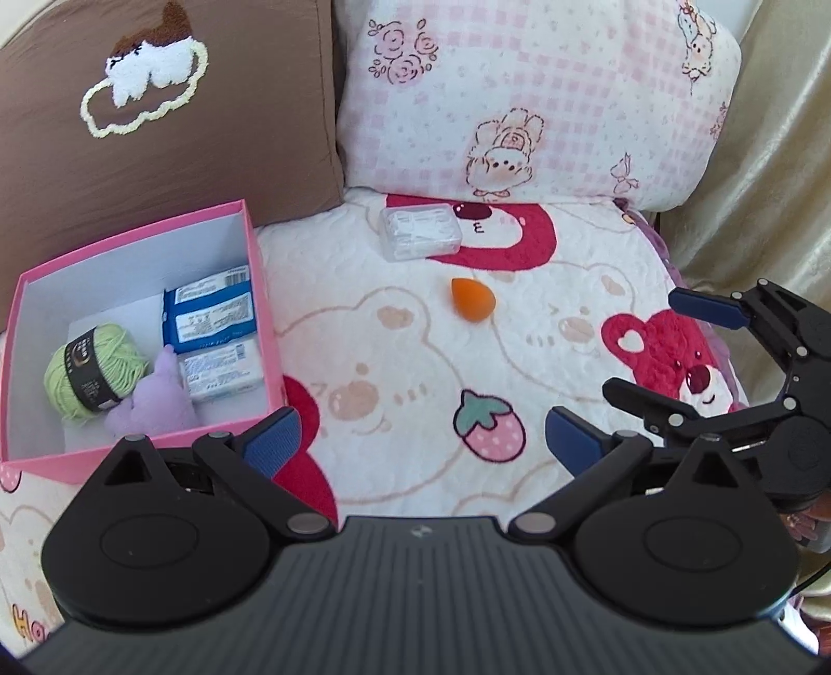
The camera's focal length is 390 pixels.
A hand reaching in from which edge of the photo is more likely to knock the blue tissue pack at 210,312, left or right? left
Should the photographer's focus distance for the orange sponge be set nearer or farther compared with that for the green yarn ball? farther
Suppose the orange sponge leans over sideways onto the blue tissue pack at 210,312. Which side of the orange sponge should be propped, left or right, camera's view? left
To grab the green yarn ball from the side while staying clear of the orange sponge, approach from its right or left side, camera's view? left
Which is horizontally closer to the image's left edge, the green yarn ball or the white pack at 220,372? the green yarn ball
